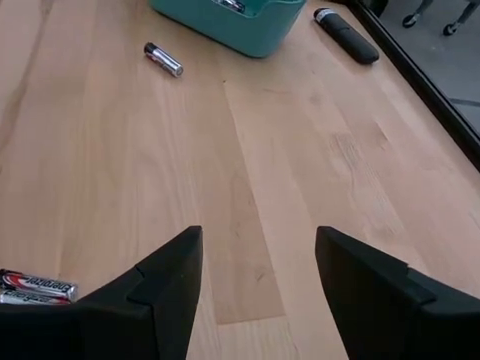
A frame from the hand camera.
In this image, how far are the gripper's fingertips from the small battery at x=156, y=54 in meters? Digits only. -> 0.293
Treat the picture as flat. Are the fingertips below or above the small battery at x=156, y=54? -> below
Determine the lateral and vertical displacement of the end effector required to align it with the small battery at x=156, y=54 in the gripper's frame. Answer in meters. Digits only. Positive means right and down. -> [-0.090, -0.062]
